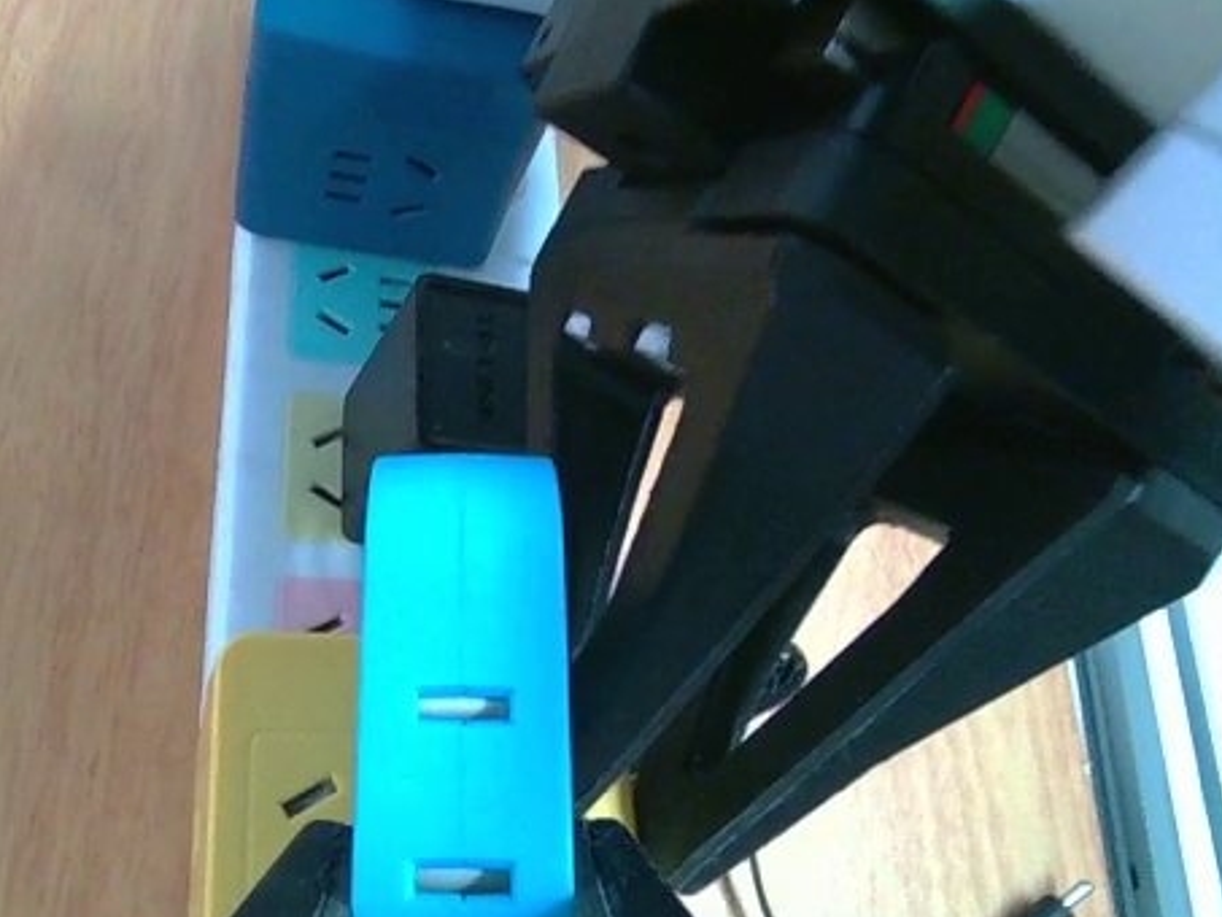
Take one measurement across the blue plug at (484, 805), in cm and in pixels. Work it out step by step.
Actual size ~ 1.6 cm
Opposite edges: (354, 805), (573, 805)
Size in pixels = 573 - 354 = 219 px
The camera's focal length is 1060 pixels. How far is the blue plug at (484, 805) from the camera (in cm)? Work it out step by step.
Depth = focal length * actual size / size in pixels = 1060 * 1.6 / 219 = 7.7 cm
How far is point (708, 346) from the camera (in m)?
0.10
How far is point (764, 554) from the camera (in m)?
0.11
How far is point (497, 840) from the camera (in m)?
0.08
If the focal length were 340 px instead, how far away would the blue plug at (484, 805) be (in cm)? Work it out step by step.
Depth = focal length * actual size / size in pixels = 340 * 1.6 / 219 = 2.5 cm
